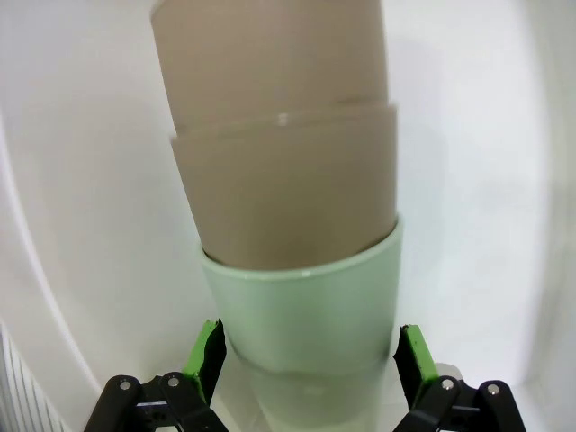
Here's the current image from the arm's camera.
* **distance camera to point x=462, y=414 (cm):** 7.6
